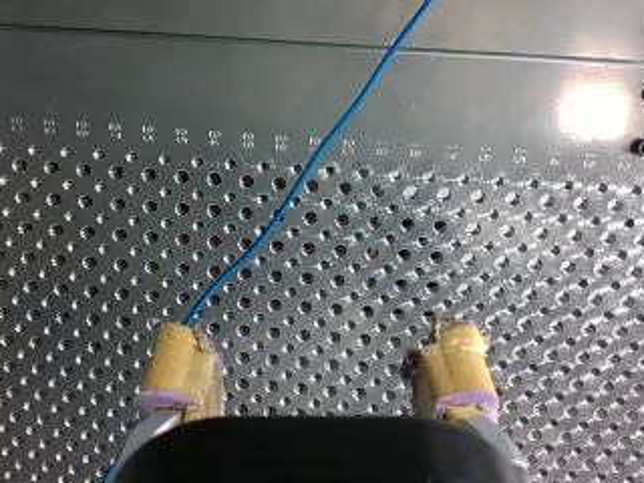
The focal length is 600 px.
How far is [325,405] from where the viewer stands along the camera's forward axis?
0.412m

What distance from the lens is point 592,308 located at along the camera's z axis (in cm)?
38.4

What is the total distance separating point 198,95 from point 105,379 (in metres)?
0.203

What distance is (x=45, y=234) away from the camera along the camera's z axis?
384 millimetres

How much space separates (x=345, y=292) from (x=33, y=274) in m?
0.203

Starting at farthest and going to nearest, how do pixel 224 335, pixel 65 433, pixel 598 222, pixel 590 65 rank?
pixel 65 433
pixel 224 335
pixel 598 222
pixel 590 65

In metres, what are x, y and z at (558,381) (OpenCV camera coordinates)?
(0.155, 0.092, 0.399)

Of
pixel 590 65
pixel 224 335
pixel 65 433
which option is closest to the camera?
pixel 590 65

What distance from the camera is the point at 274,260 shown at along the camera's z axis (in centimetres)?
38.3

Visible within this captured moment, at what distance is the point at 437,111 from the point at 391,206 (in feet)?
0.204

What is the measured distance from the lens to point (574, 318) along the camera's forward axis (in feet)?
1.268

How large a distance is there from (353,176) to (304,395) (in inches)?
6.07

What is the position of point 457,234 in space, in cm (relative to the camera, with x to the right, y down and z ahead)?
(8.3, -0.4, 37.3)

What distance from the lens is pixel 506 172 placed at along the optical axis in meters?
0.361

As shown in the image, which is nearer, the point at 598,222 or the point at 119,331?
the point at 598,222

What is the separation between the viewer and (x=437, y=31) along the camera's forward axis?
0.340 m

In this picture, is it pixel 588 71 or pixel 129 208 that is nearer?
pixel 588 71

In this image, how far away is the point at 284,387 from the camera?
16.10 inches

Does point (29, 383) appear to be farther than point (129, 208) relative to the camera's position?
Yes

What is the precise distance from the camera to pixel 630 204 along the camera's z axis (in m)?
0.364

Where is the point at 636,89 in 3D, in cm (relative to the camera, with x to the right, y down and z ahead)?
(17.5, -8.5, 34.5)

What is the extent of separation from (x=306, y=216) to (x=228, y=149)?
63 millimetres

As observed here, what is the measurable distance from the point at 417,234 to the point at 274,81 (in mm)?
125
